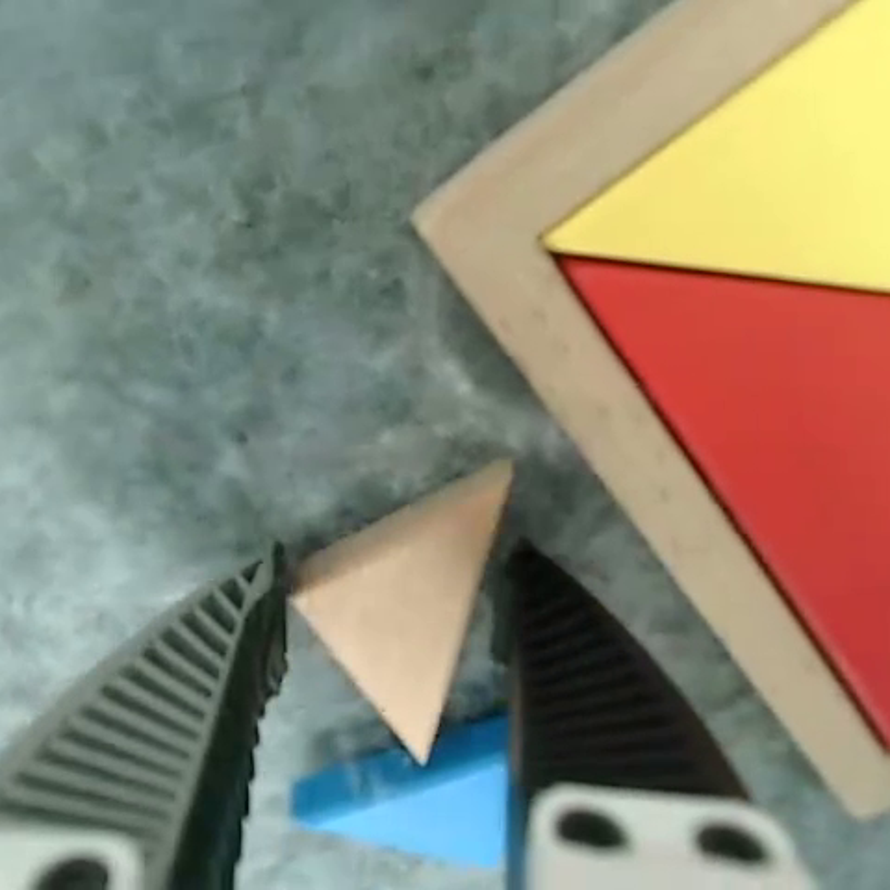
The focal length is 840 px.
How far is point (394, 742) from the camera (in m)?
0.123
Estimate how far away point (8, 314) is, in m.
0.092
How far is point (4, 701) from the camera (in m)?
0.118
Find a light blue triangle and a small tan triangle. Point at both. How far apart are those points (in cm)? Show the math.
Light blue triangle: at (429, 803), depth ≈ 11.7 cm
Small tan triangle: at (405, 612), depth ≈ 10.3 cm
Offset in the image plane ≈ 2.9 cm
Depth offset = 11.7 − 10.3 = 1.4 cm
Total distance = √(offset in the image plane² + depth offset²) = √(2.9² + 1.4²) = 3.2 cm
